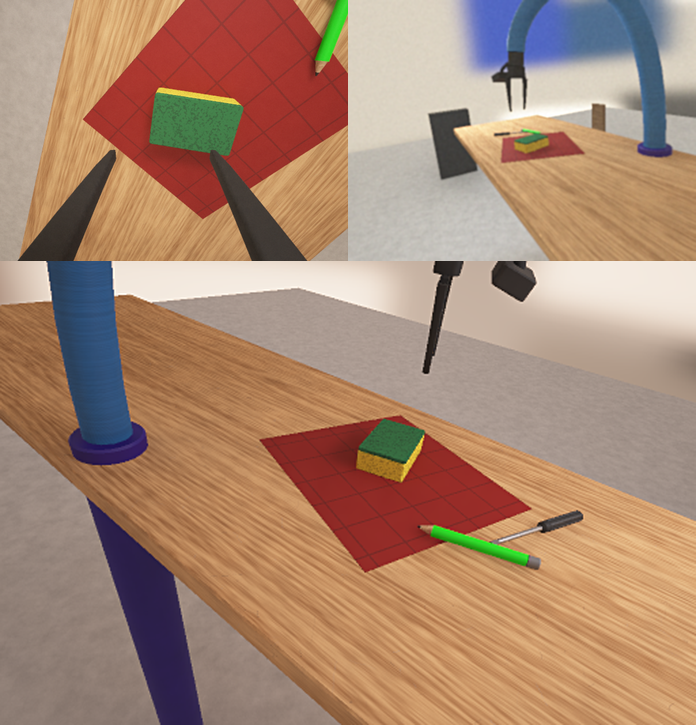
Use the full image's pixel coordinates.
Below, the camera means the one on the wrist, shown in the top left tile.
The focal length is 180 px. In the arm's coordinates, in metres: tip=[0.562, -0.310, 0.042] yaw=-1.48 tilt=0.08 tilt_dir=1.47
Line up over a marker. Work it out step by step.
Marker: pixel (338, 16)
Spot straight below the gripper: (169, 107)
Error right in the image ≈ 0.177 m
Error up in the image ≈ 0.098 m
Image right, in the arm's axes = (cos(yaw), sin(yaw)) = (cos(-1.48), sin(-1.48)) = (0.091, -0.996)
Image up, in the arm's axes = (-sin(yaw), cos(yaw)) = (0.996, 0.091)
Move = error right * image right + error up * image up = 0.177 * (0.091, -0.996) + 0.098 * (0.996, 0.091) = (0.114, -0.167) m
Goal = tip + move = (0.562, -0.310) + (0.114, -0.167) = (0.676, -0.477) m
Length of the move = sqrt(0.114^2 + (-0.167)^2) = 0.202 m
Lined up before moving (within 0.02 m)? 0.202 >= 0.02, so no
